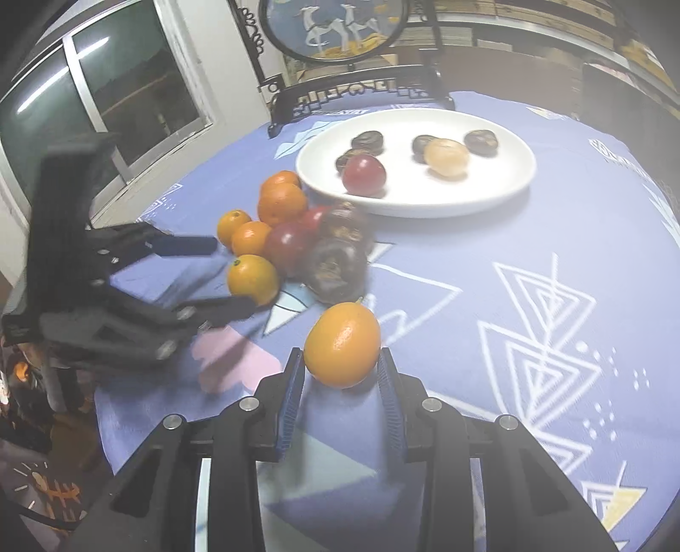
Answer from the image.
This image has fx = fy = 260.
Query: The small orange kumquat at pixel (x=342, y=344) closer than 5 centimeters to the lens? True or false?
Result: false
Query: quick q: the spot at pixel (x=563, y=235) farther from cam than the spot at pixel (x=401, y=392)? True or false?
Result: true
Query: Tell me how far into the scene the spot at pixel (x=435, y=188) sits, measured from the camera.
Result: 21.9 centimeters
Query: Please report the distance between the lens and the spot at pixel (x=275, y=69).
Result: 111.4 centimeters
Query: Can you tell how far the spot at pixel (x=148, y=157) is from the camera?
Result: 92.9 centimeters
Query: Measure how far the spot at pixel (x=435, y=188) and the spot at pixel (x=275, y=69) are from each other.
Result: 159.3 centimeters
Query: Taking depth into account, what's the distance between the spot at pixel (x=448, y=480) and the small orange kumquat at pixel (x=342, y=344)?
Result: 7.0 centimeters
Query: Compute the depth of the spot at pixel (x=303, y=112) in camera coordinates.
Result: 49.5 centimeters
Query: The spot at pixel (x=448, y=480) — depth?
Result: 4.5 centimeters
